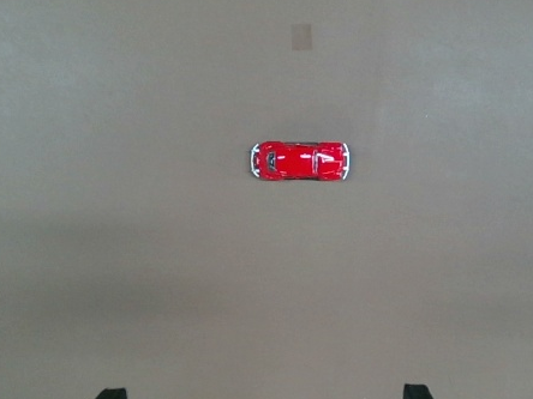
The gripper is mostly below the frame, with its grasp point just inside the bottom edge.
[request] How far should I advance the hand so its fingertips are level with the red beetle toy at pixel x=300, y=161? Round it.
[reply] 38 cm
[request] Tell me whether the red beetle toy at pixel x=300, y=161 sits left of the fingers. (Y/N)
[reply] N
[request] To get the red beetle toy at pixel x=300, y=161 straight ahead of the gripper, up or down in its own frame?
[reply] up
